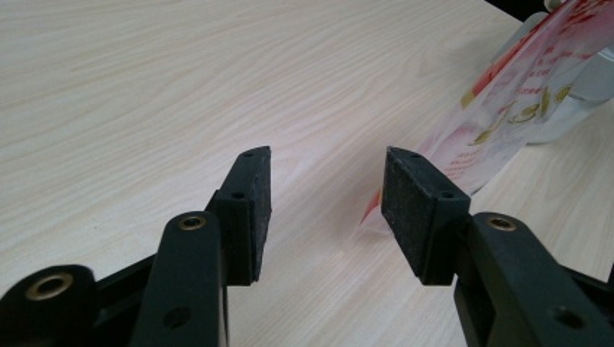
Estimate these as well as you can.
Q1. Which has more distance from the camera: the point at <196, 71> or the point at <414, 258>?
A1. point at <196, 71>

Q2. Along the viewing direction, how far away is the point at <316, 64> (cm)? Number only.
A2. 33.4

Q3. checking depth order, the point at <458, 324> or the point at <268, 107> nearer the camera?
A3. point at <458, 324>

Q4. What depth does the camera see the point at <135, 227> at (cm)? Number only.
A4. 19.8

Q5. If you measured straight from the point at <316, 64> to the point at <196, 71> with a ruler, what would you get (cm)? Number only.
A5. 12.3

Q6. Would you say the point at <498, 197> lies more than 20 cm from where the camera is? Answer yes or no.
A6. yes

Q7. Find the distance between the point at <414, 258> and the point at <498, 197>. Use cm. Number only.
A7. 23.7

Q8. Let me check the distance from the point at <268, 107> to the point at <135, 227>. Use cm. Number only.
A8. 14.6

